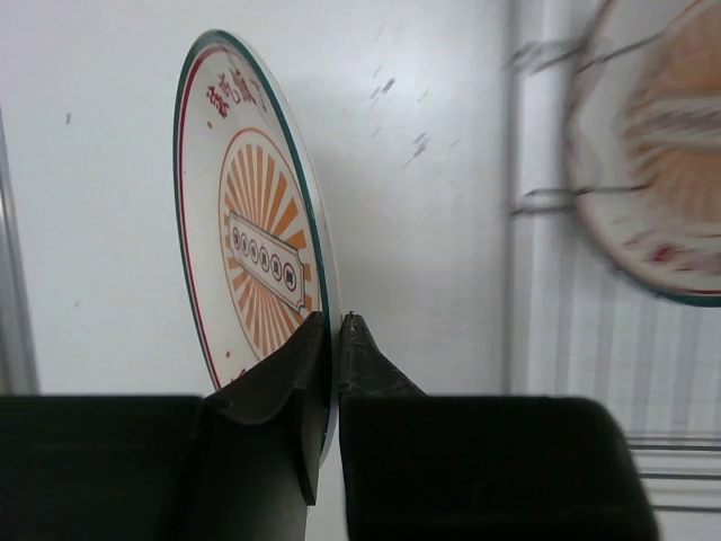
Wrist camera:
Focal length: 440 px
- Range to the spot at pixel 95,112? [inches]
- 14.5in.
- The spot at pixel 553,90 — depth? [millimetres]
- 329mm.
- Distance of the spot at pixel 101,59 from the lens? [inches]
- 14.1in.
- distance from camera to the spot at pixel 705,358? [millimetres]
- 357mm.
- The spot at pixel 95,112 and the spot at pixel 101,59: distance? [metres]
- 0.043m.
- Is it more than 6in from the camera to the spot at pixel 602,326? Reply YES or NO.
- YES.
